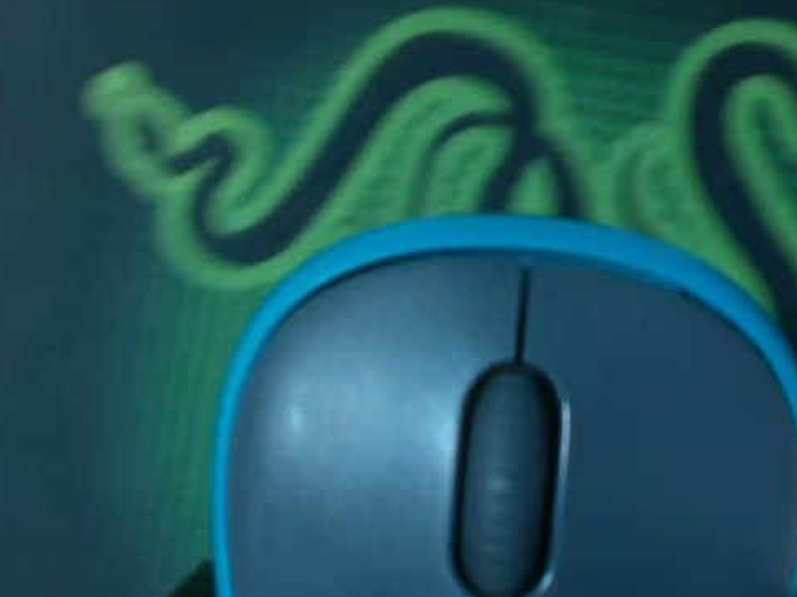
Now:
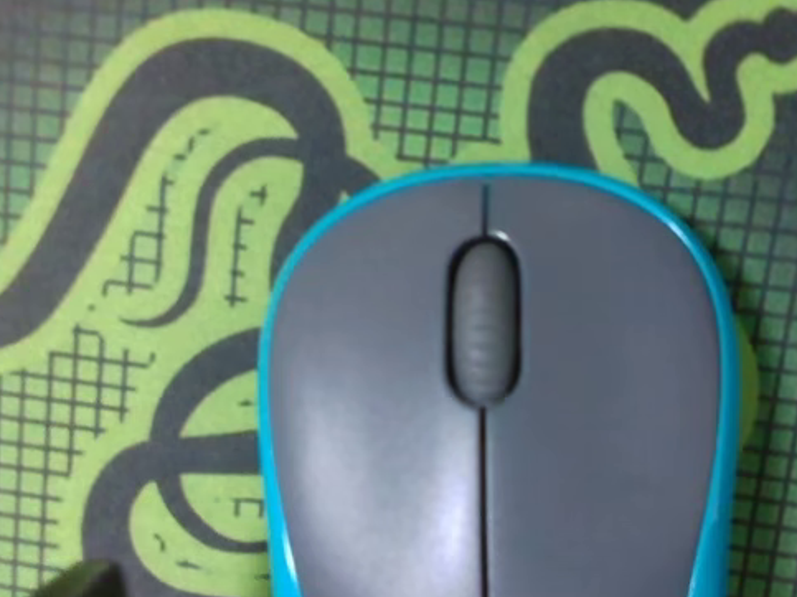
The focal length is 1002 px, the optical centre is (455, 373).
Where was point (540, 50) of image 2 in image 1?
[700, 56]
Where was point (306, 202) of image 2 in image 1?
[511, 160]
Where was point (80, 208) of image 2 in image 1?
[332, 157]
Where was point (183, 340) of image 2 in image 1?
hidden
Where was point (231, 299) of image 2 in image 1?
hidden
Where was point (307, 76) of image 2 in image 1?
[518, 66]
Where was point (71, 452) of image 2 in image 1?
hidden
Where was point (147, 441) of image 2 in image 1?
hidden
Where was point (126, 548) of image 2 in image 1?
hidden
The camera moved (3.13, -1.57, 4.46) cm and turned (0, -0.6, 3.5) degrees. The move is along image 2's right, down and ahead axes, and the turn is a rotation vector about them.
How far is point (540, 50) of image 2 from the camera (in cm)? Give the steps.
Match in image 1: (700, 56)
Lens distortion: small
With the camera's turn undone = (700, 56) rotated by (0, 0.6, -3.5) degrees = (691, 40)
Disparity in x = 691 − 540 = 151 px
Pixels from centre = 691 − 455 = 236 px
Depth = (focal length × move right − pixels from centre × move ahead) ÷ disparity = (1002 × 3.13 − 236 × 4.46) ÷ 151 = (3136.26 − 1052.56) ÷ 151 = 2083.7 ÷ 151 = 13.8 cm
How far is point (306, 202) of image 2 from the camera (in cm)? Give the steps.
Match in image 1: (511, 160)
Lens distortion: small
With the camera's turn undone = (511, 160) rotated by (0, 0.6, -3.5) degrees = (508, 157)
Disparity in x = 508 − 306 = 202 px
Pixels from centre = 508 − 455 = 53 px
Depth = (focal length × move right − pixels from centre × move ahead) ÷ disparity = (1002 × 3.13 − 53 × 4.46) ÷ 202 = (3136.26 − 236.38) ÷ 202 = 2899.88 ÷ 202 = 14.4 cm
